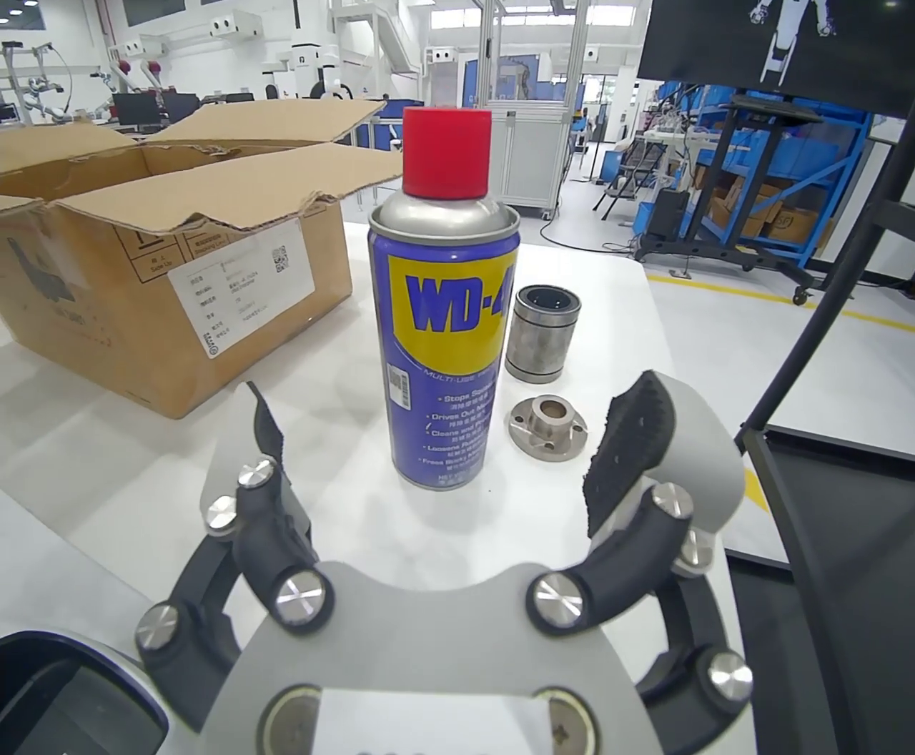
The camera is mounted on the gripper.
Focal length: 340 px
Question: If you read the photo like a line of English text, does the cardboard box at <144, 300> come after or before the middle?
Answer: Before

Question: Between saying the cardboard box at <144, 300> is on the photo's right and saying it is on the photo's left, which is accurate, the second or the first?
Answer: The second

